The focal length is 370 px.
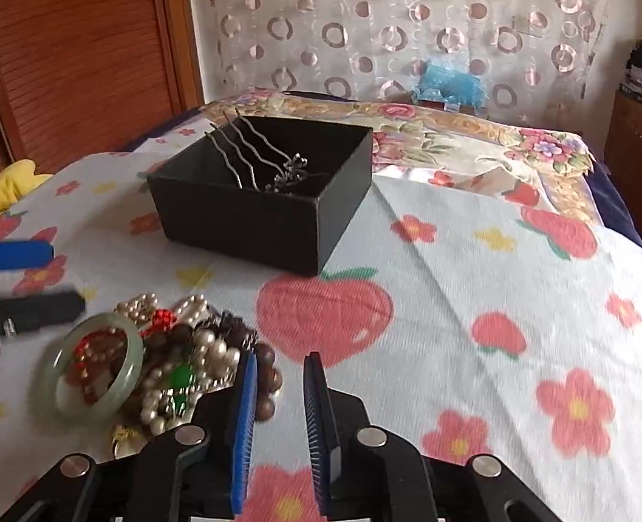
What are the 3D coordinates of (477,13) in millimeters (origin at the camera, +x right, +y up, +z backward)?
(849, 1277, -1514)

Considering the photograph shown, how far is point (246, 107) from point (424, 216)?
1.20 meters

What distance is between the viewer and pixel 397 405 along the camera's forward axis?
0.17 meters

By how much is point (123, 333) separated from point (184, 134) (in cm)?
102.7

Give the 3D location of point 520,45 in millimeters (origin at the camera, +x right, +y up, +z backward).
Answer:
(1075, 1114, -1516)

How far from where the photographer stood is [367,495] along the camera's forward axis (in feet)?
0.21

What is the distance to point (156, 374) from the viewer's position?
0.16m

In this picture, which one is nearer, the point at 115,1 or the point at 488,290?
the point at 488,290

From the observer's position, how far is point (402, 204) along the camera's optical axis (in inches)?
11.96

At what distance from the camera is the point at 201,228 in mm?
248

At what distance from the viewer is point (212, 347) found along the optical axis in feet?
0.54

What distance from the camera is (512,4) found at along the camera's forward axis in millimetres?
1394

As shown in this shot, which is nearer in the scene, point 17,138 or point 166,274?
point 166,274

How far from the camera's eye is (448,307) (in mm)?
216

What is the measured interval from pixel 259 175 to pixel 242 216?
0.254 ft

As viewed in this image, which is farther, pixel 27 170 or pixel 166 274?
pixel 27 170

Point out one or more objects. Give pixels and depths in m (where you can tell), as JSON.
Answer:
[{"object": "bed", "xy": [495, 349], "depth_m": 0.191}, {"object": "silver hairpin", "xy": [264, 160]}, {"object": "black box", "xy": [264, 215], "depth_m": 0.218}]

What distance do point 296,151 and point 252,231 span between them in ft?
0.38
